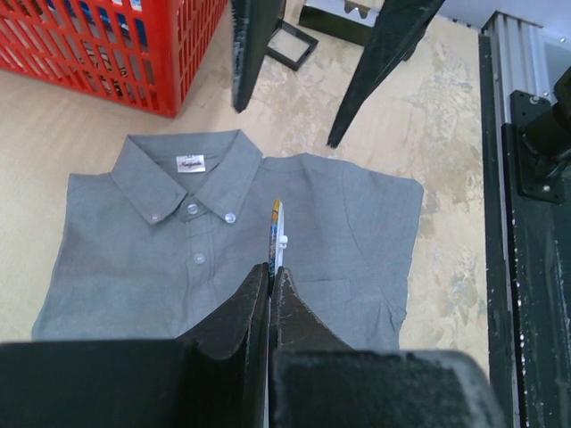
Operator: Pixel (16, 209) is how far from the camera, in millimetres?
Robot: 364 mm from the camera.
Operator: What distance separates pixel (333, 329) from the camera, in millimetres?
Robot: About 370 mm from the camera.
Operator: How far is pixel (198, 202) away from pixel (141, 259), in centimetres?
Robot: 8.5 cm
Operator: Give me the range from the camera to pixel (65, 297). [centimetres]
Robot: Depth: 29.0 cm.
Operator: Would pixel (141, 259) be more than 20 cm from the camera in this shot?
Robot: Yep
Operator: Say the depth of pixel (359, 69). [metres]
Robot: Estimated at 0.146 m.
